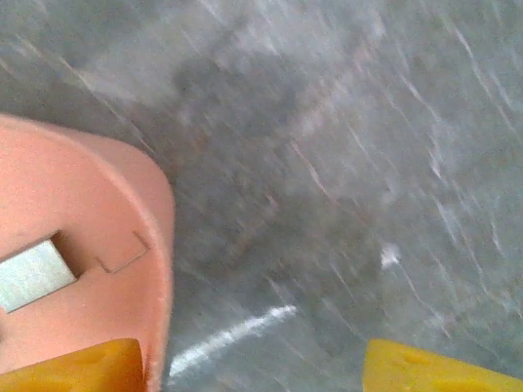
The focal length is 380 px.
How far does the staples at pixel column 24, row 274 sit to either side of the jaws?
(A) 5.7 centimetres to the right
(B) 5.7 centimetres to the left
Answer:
B
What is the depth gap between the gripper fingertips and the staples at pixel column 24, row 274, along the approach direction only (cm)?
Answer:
0.9 centimetres
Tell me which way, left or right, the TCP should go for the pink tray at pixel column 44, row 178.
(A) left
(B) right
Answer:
A
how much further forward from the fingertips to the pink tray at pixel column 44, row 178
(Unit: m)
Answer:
0.016 metres
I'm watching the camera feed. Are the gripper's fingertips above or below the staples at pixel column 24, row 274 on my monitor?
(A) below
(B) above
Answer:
A
